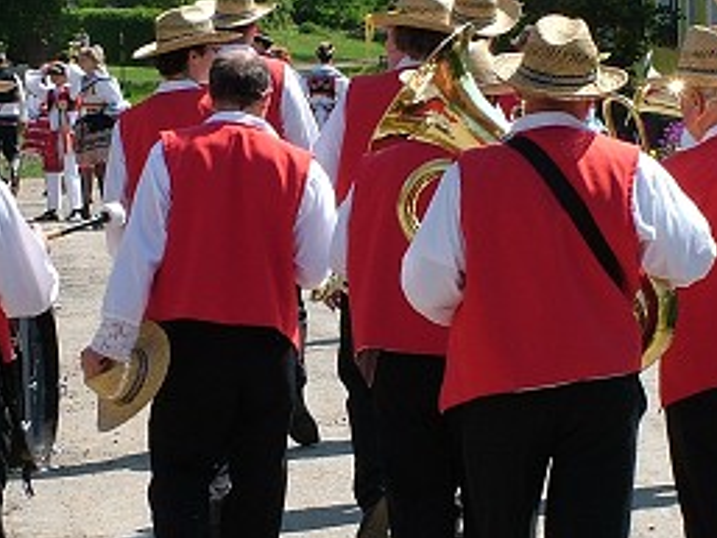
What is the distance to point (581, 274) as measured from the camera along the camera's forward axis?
22.8ft

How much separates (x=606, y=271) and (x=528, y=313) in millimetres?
234

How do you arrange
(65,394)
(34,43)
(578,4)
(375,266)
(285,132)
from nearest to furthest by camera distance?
(375,266) → (285,132) → (65,394) → (578,4) → (34,43)

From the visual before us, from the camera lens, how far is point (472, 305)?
705 centimetres

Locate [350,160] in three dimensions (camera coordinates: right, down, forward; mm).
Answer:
(-31, -403, 10041)

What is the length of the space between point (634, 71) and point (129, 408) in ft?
73.0

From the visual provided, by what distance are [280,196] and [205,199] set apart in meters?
0.25

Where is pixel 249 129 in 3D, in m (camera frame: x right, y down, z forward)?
(-0.35, -0.44, 8.65)

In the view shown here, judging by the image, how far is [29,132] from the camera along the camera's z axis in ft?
97.0

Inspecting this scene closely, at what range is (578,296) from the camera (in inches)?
274

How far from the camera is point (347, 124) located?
10.0 m

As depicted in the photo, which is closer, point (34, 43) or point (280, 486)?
point (280, 486)

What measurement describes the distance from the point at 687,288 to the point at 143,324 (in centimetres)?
181

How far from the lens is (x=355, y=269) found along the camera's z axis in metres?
8.33

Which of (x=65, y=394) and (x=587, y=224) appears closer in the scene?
(x=587, y=224)

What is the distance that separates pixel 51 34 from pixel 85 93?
21060 millimetres

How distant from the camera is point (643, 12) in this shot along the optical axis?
2992 centimetres

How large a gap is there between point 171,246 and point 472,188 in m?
1.78

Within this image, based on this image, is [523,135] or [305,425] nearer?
[523,135]

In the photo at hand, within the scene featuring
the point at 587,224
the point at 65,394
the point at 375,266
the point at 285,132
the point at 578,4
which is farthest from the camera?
the point at 578,4

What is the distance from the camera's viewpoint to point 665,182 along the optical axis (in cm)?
709

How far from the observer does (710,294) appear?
7.70m

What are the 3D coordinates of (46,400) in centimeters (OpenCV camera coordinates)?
(-110, 46, 954)
